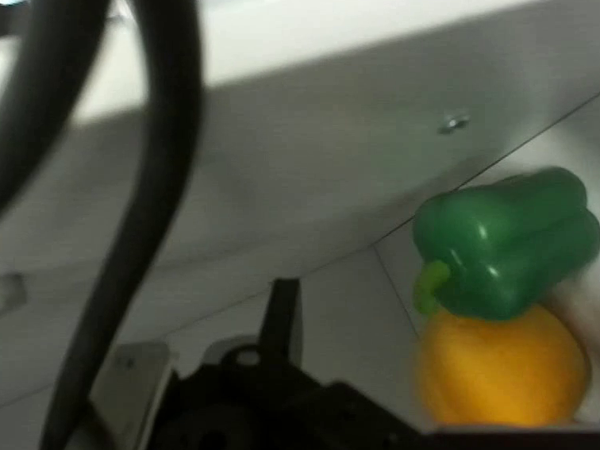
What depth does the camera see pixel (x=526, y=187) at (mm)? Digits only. 183
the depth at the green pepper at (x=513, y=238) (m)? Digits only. 0.172
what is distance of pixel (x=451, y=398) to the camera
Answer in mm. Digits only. 203
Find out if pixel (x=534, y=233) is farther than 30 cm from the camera no
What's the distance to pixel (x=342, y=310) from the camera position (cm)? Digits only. 33.9
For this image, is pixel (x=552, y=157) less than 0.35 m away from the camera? yes
